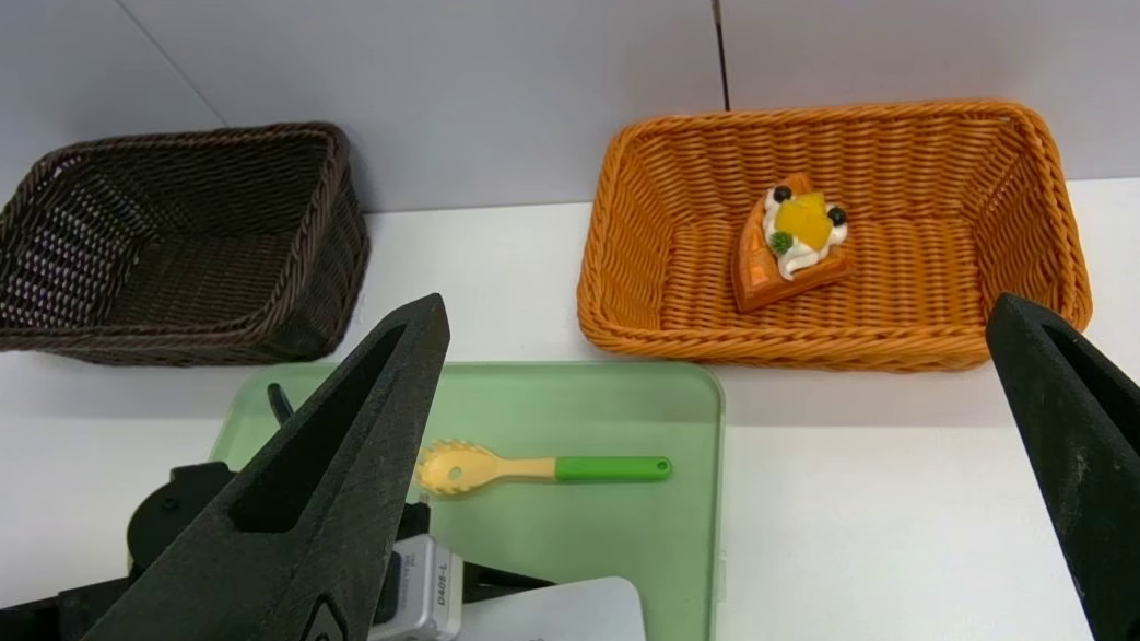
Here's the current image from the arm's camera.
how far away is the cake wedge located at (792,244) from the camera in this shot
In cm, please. 47 centimeters
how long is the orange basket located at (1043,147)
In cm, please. 30 centimeters
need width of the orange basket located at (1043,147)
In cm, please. 18 centimeters
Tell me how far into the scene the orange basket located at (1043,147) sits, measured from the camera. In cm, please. 45 centimeters
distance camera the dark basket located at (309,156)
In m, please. 0.57 meters
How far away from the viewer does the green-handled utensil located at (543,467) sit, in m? 0.47 meters
